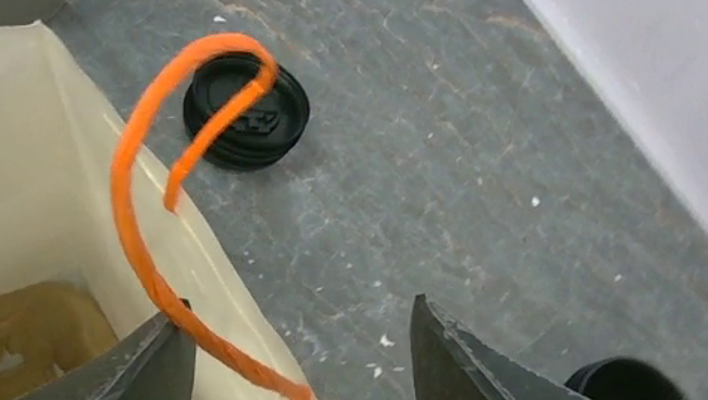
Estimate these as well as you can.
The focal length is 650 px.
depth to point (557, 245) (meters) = 0.580
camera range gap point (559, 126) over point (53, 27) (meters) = 0.127
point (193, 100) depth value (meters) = 0.474
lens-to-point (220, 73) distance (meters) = 0.507
